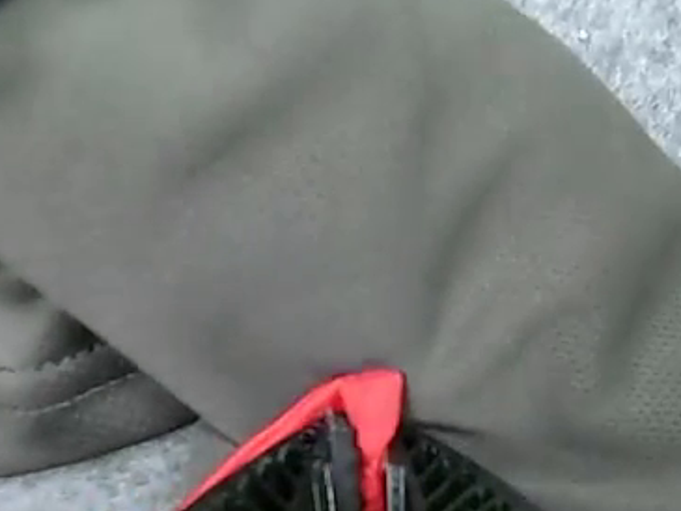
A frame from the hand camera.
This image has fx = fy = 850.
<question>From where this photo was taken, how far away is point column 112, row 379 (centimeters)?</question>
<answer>14.1 cm</answer>
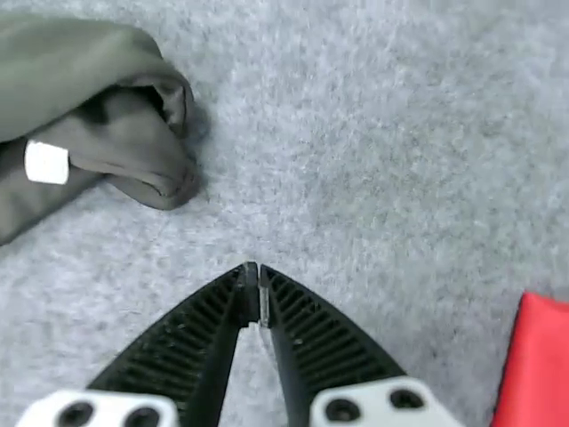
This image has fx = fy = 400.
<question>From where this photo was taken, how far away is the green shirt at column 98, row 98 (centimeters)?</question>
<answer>14.2 cm</answer>
